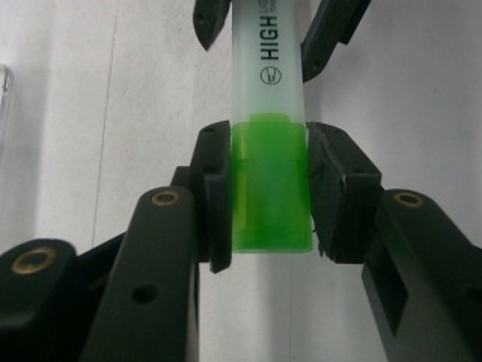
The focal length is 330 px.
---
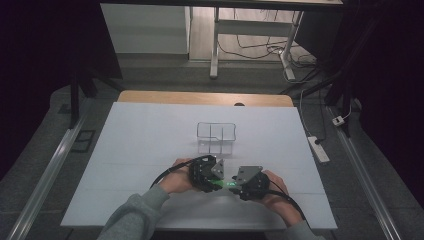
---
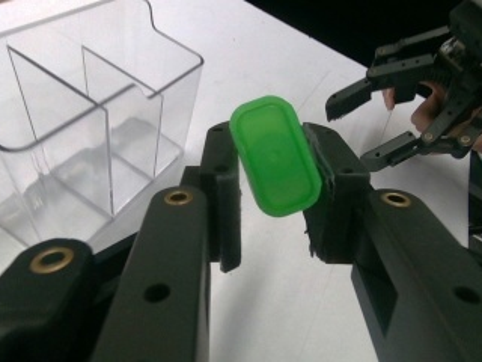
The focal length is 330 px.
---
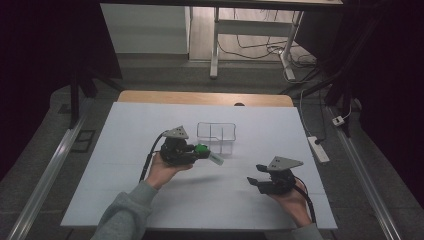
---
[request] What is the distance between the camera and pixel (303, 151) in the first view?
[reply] Depth: 9.4 centimetres.
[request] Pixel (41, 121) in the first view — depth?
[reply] It's 16.5 centimetres away.
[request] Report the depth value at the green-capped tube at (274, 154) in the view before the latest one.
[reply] 8.7 centimetres or so.
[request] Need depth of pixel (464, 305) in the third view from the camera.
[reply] Pixel (464, 305) in the third view sits about 5.1 centimetres away.
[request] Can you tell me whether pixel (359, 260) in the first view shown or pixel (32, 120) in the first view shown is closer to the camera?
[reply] Pixel (359, 260) in the first view shown.
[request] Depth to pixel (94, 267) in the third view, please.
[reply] Its depth is about 6.5 centimetres.
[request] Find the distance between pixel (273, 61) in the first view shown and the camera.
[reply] Maybe 9.4 centimetres.
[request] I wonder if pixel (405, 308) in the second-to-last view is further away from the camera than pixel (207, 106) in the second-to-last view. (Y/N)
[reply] N
